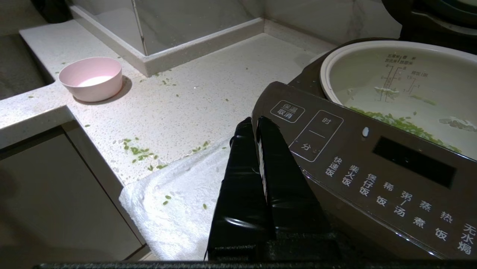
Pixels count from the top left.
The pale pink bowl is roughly 12.2 cm across.
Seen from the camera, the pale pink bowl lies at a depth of 53.2 cm.
